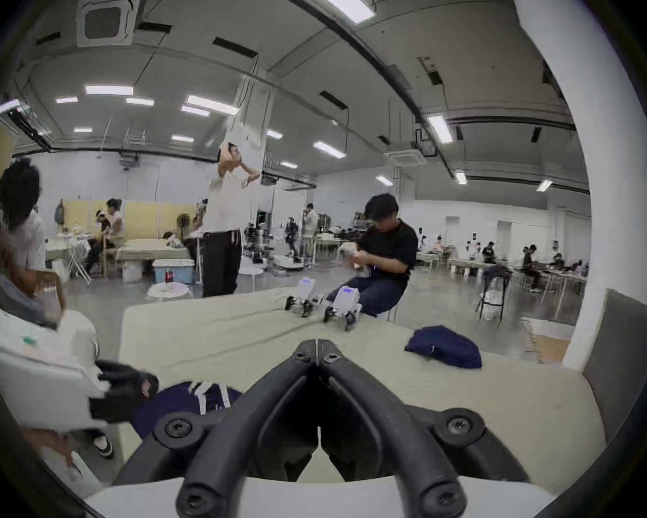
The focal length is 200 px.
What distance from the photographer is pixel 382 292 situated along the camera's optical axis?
4.261 ft

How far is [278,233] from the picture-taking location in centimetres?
442.4

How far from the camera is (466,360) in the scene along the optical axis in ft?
1.944

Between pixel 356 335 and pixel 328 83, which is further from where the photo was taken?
pixel 328 83

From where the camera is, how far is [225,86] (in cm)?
404.6

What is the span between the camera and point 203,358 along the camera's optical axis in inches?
21.65

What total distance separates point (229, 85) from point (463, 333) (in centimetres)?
755.9

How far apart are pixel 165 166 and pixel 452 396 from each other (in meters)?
9.859

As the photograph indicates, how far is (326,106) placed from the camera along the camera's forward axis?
5739 mm

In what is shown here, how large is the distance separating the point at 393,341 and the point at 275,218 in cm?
491.8

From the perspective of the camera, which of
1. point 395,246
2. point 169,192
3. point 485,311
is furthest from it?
point 169,192

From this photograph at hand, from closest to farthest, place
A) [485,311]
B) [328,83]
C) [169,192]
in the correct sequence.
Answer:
[485,311] < [328,83] < [169,192]

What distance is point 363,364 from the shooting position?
0.639 m

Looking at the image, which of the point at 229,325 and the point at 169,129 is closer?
the point at 229,325

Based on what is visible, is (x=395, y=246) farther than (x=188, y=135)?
No

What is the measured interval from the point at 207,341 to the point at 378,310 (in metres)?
1.000

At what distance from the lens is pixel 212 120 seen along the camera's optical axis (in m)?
5.591

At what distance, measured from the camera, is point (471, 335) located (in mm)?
1771

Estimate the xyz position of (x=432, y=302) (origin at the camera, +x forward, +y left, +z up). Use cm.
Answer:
(294.8, -175.8, -70.7)

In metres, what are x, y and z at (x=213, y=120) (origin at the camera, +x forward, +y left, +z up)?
(5.617, 4.014, 5.047)

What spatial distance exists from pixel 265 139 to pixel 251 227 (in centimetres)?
236.8

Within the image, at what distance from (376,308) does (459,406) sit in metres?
0.858

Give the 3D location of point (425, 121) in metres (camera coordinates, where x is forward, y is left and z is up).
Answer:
(3.515, -2.313, 3.047)
